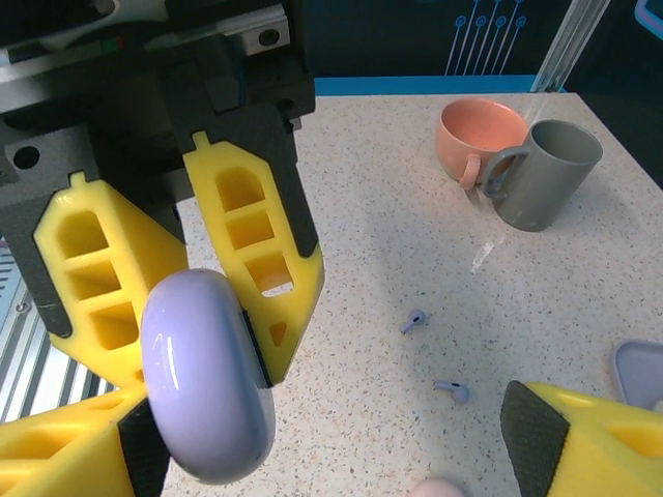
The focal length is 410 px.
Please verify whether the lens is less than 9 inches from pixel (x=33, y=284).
yes
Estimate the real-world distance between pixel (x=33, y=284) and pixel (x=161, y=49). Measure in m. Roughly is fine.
Roughly 0.07 metres.
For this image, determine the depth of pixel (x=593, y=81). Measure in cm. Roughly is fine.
Close to 71 centimetres.
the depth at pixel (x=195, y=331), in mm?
Close to 79 millimetres.
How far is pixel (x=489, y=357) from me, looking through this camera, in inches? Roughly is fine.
Close to 16 inches.
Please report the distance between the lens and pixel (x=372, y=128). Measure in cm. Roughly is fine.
That's 63 centimetres.
